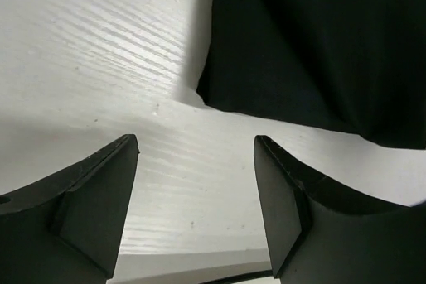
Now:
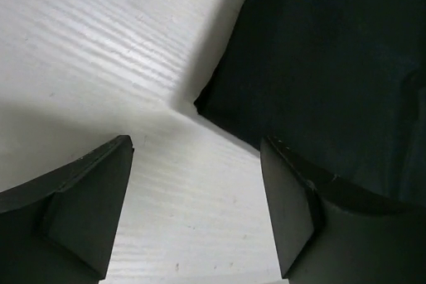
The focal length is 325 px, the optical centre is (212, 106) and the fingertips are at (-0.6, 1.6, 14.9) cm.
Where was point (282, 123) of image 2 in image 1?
[282, 103]
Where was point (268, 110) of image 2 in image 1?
[268, 92]
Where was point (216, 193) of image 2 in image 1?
[224, 162]
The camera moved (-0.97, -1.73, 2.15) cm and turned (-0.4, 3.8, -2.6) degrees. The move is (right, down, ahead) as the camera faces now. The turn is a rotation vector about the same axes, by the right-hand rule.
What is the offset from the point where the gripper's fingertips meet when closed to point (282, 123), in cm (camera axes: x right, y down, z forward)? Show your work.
In image 1: (282, 103)
Lens distortion: small
With the camera's turn undone = (282, 103) rotated by (0.4, -3.8, 2.6) degrees = (260, 103)
Disparity in x = 260 - 282 = -22 px
Pixels from centre = 260 - 212 = 48 px
Depth = (focal length * move right - pixels from centre * move ahead) / disparity = (325 * (-0.97) - 48 * 2.15) / (-22) = (-315.25 - 103.2) / (-22) = -418.45 / (-22) = 19.0 cm
Right of the camera = (x - centre x) * depth / focal length = (282 - 212) * 19.0 / 325 = 4.1 cm
Down from the camera = (y - centre y) * depth / focal length = (123 - 106) * 19.0 / 325 = 1.0 cm
Offset = (right, down, depth) - fingertips = (4.1, 1.0, 19.0) - (-0.6, 1.6, 14.9) = (4.7, -0.6, 4.1) cm
Is that point where the fingertips would close? no
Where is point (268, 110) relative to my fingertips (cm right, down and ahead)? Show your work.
In image 1: (268, 92)
Lens distortion: small
With the camera's turn undone = (268, 92) rotated by (0.4, -3.8, 2.6) degrees = (247, 92)
Disparity in x = 247 - 268 = -21 px
Pixels from centre = 247 - 212 = 35 px
Depth = (focal length * move right - pixels from centre * move ahead) / disparity = (325 * (-0.97) - 35 * 2.15) / (-21) = (-315.25 - 75.25) / (-21) = -390.5 / (-21) = 18.6 cm
Right of the camera = (x - centre x) * depth / focal length = (268 - 212) * 18.6 / 325 = 3.2 cm
Down from the camera = (y - centre y) * depth / focal length = (110 - 106) * 18.6 / 325 = 0.2 cm
Offset = (right, down, depth) - fingertips = (3.2, 0.2, 18.6) - (-0.6, 1.6, 14.9) = (3.8, -1.4, 3.7) cm
Is that point where the fingertips would close? no
